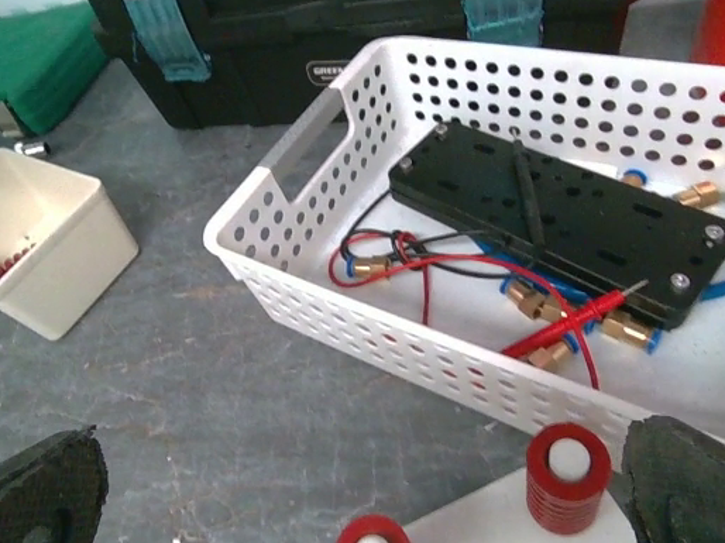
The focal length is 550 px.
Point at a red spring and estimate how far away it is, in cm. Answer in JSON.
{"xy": [562, 507], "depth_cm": 20.2}
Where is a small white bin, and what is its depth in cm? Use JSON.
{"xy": [16, 202], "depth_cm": 45.8}
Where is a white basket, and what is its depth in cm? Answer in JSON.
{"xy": [687, 124], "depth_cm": 31.1}
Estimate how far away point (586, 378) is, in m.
0.282
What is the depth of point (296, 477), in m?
0.292
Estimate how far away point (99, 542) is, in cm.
29.6
